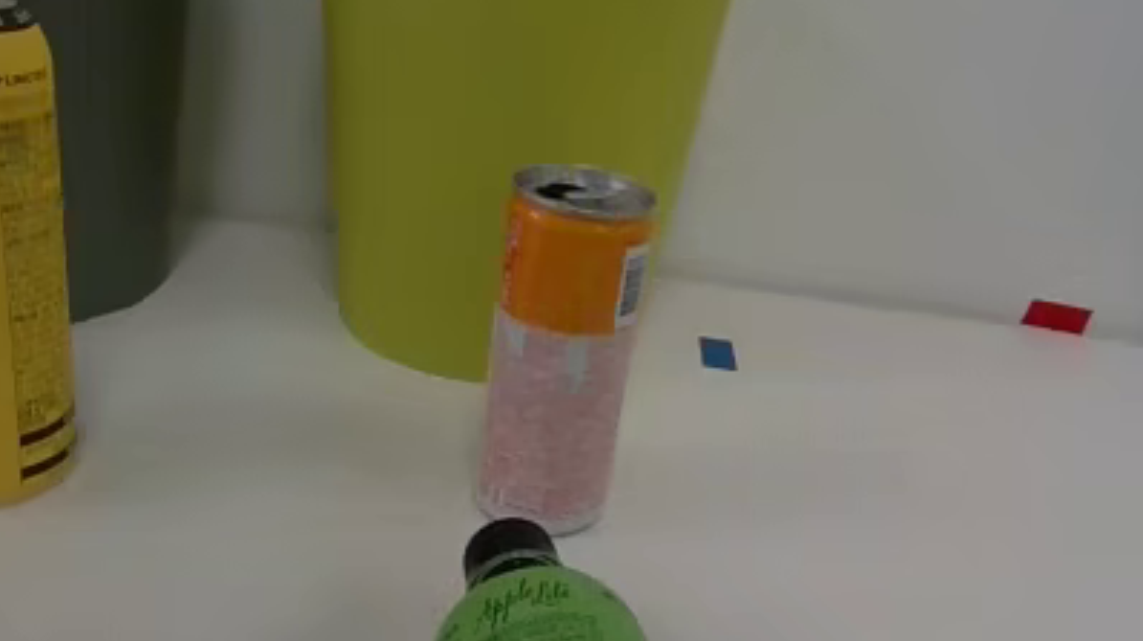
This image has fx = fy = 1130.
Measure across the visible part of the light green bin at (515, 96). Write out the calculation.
Actual span ≈ 17.0 cm
Edge pixels: (326, 91), (689, 148)
Span in pixels = √((689 - 326)² + (148 - 91)²) = 367 px
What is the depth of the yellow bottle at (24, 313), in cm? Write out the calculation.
Actual span ≈ 16.7 cm
Edge pixels: (24, 10), (24, 498)
Span in pixels = 498 - 10 = 488 px
Depth = focal length × actual span / span in pixels = 1130 × 16.7 / 488 = 38.7 cm
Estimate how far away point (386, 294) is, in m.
0.532
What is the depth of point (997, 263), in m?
0.719
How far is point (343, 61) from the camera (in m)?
0.494
